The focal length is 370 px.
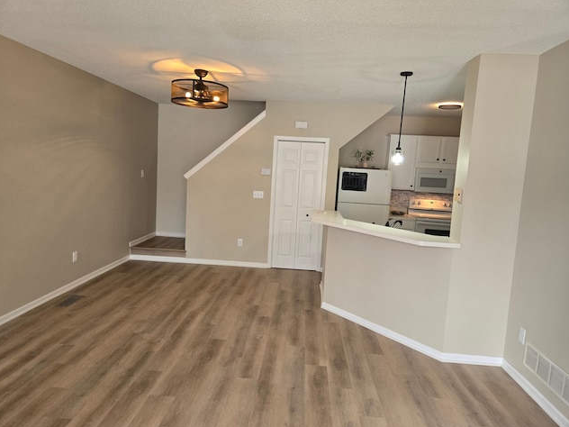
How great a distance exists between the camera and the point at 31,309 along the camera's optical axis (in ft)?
12.3

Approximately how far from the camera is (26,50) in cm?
346

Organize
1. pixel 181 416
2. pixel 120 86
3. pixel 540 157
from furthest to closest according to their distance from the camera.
pixel 120 86, pixel 540 157, pixel 181 416

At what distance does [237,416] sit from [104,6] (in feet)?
9.08

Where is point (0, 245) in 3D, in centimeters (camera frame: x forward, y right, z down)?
(330, -252, 28)

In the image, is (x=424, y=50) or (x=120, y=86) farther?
(x=120, y=86)

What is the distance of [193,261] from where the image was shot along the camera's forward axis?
588cm

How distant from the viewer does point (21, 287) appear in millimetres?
3596

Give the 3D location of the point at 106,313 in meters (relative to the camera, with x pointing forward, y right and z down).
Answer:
(3.82, -1.82, 1.02)

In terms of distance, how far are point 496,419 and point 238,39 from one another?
10.7 feet

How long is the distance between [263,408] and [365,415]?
2.18ft

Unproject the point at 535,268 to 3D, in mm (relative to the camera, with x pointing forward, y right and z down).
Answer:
(2774, 1869, 413)

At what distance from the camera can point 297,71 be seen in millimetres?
3775

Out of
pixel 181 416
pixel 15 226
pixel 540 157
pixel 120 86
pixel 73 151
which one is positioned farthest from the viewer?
pixel 120 86

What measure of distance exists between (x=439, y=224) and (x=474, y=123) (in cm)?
323

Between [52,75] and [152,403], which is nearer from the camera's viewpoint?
[152,403]

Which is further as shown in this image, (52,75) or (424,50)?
(52,75)

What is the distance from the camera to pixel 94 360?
2.88 m

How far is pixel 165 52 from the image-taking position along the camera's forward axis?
3.37 m

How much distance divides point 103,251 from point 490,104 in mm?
4828

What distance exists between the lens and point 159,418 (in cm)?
226

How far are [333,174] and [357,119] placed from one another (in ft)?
2.85

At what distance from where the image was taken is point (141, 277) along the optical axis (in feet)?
16.6
